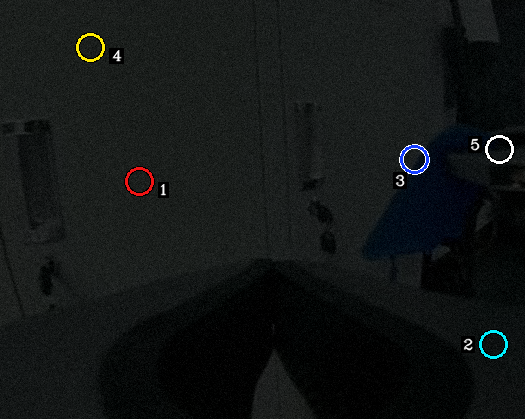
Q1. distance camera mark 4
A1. 0.213m.

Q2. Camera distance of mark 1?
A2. 0.269m.

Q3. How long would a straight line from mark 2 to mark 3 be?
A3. 0.456m.

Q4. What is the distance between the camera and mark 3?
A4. 0.464m.

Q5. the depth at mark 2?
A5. 0.064m.

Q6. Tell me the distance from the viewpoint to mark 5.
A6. 0.257m.

